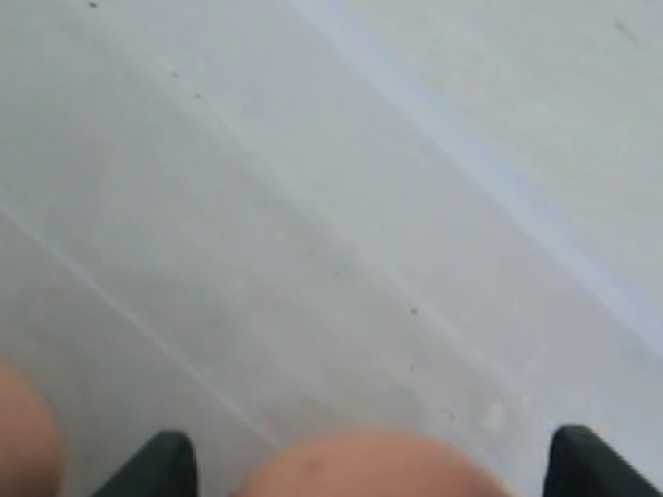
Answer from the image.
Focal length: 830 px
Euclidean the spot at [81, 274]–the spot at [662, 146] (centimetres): 12.3
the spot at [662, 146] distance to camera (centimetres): 17.9
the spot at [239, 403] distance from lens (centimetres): 15.2
